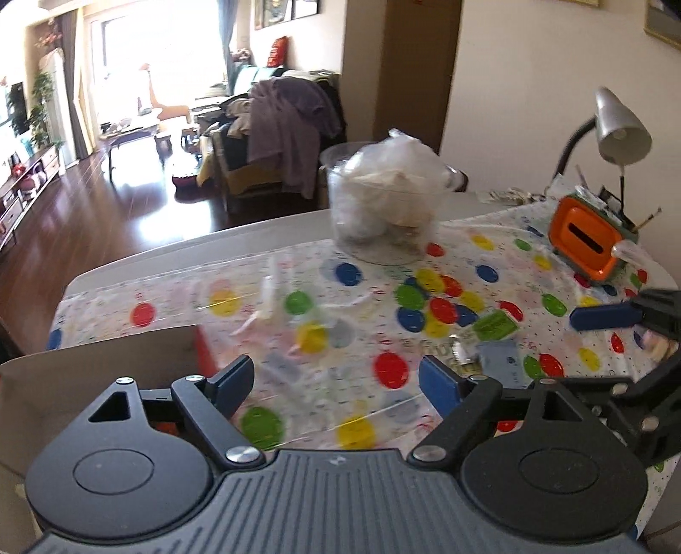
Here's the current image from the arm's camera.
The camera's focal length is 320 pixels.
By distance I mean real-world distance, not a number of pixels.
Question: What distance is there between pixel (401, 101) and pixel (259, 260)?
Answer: 2.07 m

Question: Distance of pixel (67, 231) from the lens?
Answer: 1.87 m

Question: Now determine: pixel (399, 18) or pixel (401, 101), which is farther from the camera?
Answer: Pixel (401, 101)

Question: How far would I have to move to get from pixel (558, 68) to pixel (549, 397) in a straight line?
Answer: 1.07 m

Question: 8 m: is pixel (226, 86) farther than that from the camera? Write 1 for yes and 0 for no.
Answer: 0

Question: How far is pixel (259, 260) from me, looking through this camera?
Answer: 0.50 m

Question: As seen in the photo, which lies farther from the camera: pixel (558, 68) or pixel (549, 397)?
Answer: Pixel (558, 68)

